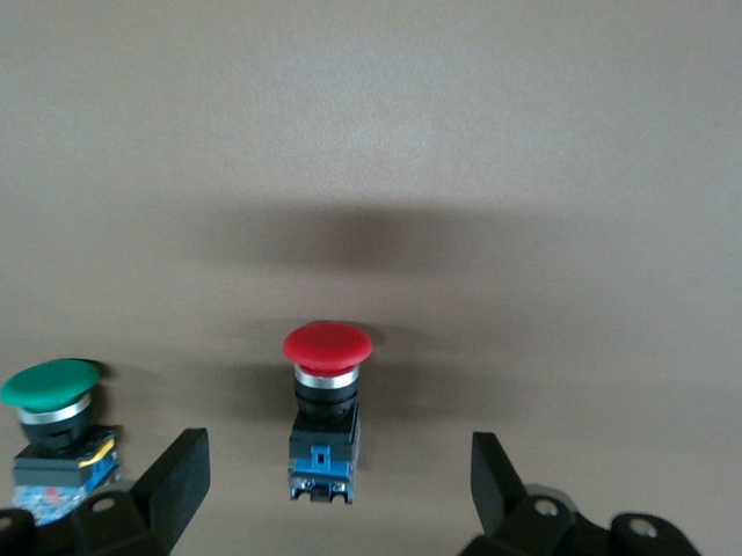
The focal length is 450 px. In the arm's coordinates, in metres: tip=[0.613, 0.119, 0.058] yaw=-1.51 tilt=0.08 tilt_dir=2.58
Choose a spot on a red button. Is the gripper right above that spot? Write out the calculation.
Red button: pixel (326, 348)
Going straight down, the gripper lands at: (352, 401)
Offset right in the picture ≈ -0.011 m
Offset up in the picture ≈ 0.025 m
Picture right, in the arm's axes = (cos(yaw), sin(yaw)) = (cos(-1.51), sin(-1.51)) = (0.061, -0.998)
Picture up, in the arm's axes = (-sin(yaw), cos(yaw)) = (0.998, 0.061)
Move = offset right * picture right + offset up * picture up = -0.011 * (0.061, -0.998) + 0.025 * (0.998, 0.061) = (0.024, 0.013) m
Target = tip + move = (0.613, 0.119) + (0.024, 0.013) = (0.637, 0.132) m
Length of the move = sqrt(0.024^2 + 0.013^2) = 0.027 m
Lined up (within 0.02 m)? 0.027 >= 0.02, so no
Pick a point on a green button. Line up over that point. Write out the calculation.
Green button: pixel (48, 387)
Going straight down, the gripper lands at: (352, 401)
Offset right in the picture ≈ -0.142 m
Offset up in the picture ≈ 0.004 m
Picture right, in the arm's axes = (cos(yaw), sin(yaw)) = (cos(-1.51), sin(-1.51)) = (0.061, -0.998)
Picture up, in the arm's axes = (-sin(yaw), cos(yaw)) = (0.998, 0.061)
Move = offset right * picture right + offset up * picture up = -0.142 * (0.061, -0.998) + 0.004 * (0.998, 0.061) = (-0.005, 0.142) m
Target = tip + move = (0.613, 0.119) + (-0.005, 0.142) = (0.608, 0.261) m
Length of the move = sqrt((-0.005)^2 + 0.142^2) = 0.142 m
Lined up before moving (within 0.02 m)? 0.142 >= 0.02, so no
